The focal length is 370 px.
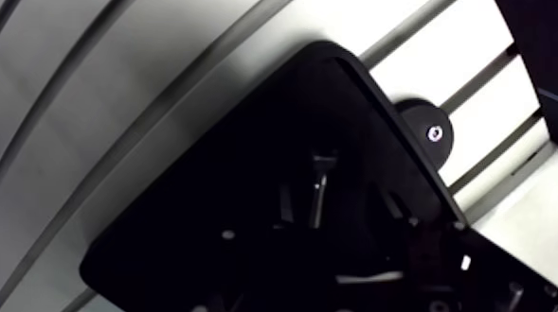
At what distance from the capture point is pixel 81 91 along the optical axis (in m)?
0.161

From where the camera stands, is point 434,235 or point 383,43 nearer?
point 434,235

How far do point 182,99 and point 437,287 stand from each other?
0.136 metres

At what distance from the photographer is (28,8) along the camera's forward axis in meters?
0.139

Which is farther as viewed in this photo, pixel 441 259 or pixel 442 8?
pixel 442 8

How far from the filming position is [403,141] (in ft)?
0.585

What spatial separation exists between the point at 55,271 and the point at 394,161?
23.2 centimetres

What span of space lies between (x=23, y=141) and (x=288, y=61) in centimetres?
15.6

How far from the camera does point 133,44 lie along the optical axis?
0.506 ft

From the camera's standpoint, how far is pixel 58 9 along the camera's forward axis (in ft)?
0.465

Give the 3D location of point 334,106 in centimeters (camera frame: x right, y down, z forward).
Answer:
(2.7, -2.4, 17.4)

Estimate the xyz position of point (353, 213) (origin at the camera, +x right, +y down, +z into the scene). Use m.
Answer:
(0.041, 0.031, 0.195)

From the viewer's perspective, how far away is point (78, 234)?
197 mm

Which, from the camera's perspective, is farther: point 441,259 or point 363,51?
point 363,51

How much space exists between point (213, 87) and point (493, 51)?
150 millimetres

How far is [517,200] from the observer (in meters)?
0.200

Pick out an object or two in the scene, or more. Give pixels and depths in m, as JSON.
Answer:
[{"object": "slim metal bolt", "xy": [320, 184], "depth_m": 0.177}, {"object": "screw", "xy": [431, 132], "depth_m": 0.175}, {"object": "black tray", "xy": [201, 170], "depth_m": 0.180}]

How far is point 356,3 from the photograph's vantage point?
6.12 inches
